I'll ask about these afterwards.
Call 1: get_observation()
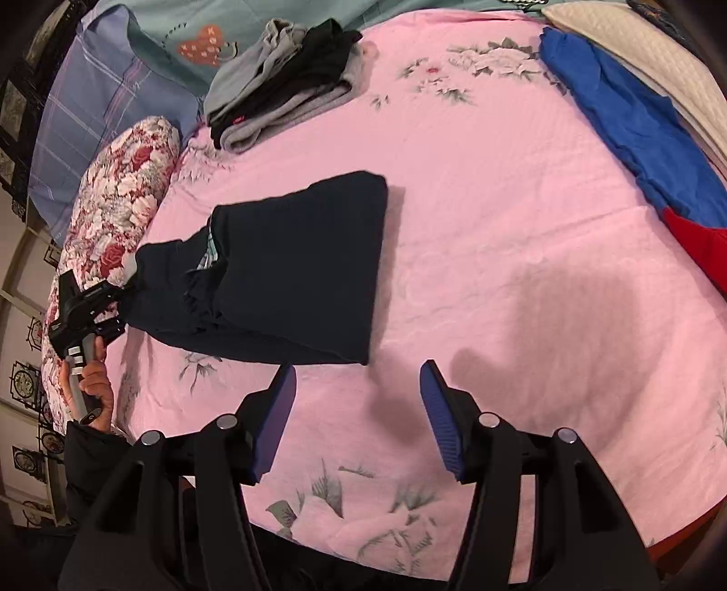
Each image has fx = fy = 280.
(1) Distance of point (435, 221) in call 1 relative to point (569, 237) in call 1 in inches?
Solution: 4.2
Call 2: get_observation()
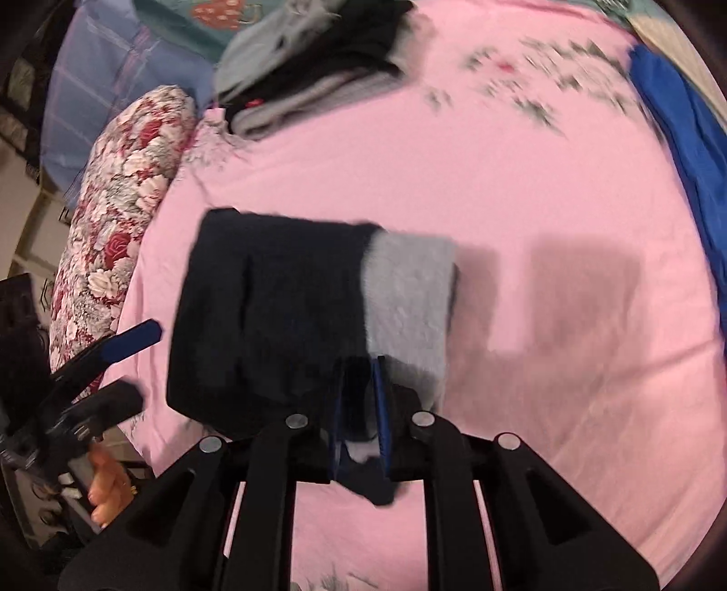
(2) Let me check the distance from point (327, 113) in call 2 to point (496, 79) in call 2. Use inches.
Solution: 8.4
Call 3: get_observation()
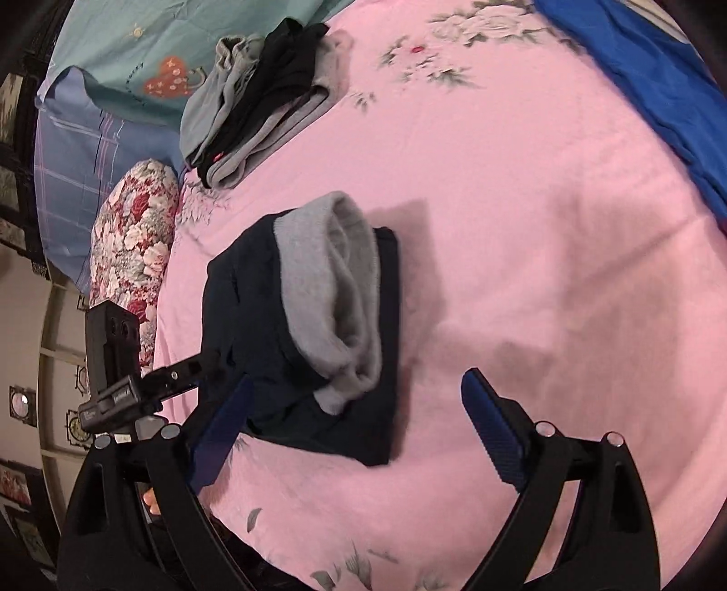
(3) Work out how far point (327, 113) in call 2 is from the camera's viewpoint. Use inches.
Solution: 11.8
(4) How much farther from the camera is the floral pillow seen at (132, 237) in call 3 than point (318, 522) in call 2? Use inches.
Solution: 14.5
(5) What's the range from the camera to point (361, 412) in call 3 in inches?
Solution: 5.9
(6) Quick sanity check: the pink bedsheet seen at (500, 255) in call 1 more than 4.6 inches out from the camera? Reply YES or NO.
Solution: YES
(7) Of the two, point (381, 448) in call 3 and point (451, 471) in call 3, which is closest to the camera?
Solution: point (451, 471) in call 3
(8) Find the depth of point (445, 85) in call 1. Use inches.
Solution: 11.1
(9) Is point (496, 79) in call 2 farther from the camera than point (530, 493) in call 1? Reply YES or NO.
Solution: YES
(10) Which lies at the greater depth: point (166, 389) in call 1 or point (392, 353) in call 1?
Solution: point (166, 389) in call 1
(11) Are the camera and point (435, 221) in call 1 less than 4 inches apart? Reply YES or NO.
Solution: NO
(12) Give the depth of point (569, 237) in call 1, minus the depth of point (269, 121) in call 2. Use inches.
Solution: -6.0
